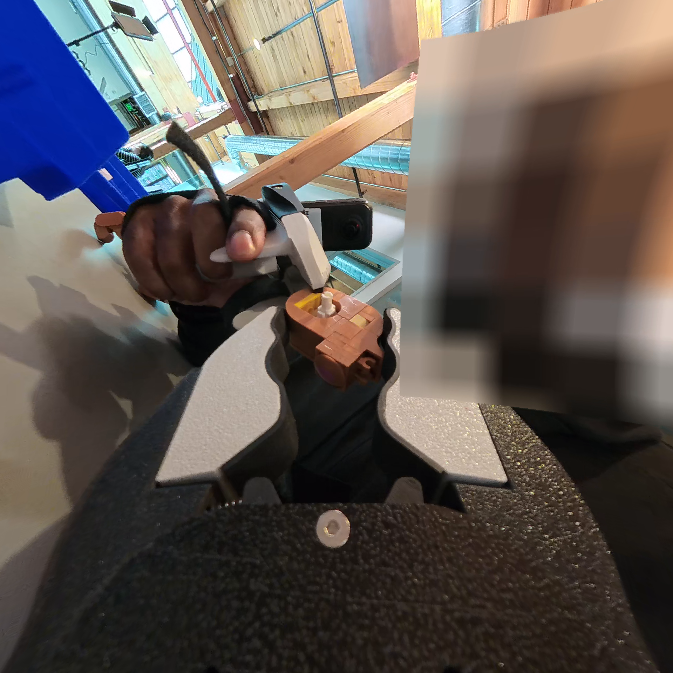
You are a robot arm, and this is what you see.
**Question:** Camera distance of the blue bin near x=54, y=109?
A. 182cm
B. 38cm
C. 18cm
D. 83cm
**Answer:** C

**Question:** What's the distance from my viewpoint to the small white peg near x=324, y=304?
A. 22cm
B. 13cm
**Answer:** B

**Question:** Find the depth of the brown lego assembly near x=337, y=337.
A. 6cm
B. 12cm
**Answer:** B

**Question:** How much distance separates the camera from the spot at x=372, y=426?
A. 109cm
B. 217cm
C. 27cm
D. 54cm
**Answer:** C

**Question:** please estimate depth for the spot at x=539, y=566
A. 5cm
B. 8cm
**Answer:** A

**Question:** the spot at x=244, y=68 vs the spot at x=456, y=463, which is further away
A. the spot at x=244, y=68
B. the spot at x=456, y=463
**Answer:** A

